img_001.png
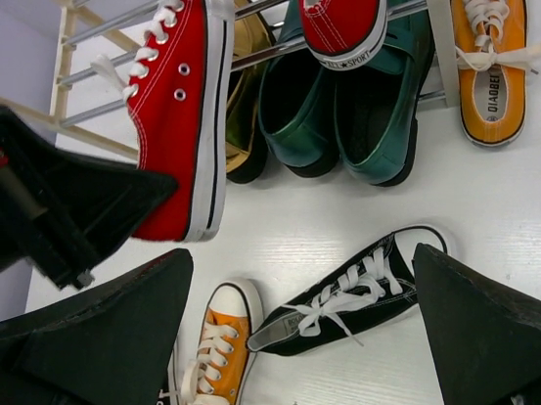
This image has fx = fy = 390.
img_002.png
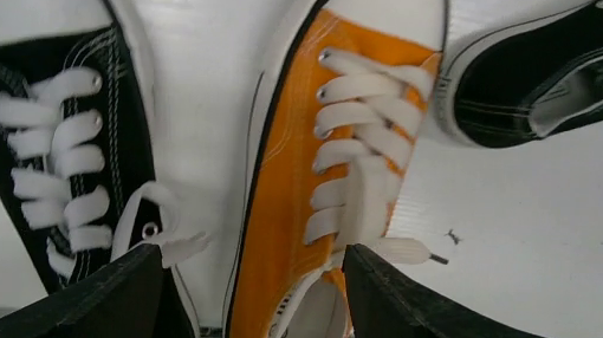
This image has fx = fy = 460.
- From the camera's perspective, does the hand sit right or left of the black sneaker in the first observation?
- left
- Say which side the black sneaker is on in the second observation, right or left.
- left
